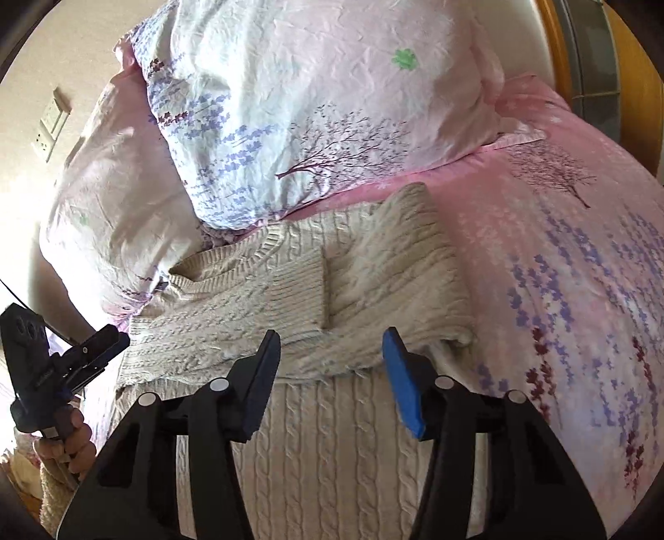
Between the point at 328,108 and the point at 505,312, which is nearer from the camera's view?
the point at 505,312

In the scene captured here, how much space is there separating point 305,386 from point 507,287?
163 millimetres

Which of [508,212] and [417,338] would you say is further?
[508,212]

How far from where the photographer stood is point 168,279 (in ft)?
1.210

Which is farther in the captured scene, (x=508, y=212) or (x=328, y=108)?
(x=328, y=108)

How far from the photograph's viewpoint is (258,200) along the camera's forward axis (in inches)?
11.26

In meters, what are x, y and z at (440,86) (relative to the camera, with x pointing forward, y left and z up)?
(0.183, -0.105, 0.177)

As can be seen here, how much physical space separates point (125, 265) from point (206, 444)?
416 millimetres

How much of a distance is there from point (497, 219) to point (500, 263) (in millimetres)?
47

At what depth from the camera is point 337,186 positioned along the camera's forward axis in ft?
0.912

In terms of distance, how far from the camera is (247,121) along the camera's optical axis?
0.222m

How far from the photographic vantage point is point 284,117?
8.49 inches

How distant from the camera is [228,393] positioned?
70 millimetres

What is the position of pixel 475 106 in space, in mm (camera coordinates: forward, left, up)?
(215, -166, 189)

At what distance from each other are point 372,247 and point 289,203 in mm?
141

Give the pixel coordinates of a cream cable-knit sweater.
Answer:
(332, 436)

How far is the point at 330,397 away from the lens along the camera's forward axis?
159mm

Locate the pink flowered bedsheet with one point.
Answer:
[581,270]

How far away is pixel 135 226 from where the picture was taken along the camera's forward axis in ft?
0.977
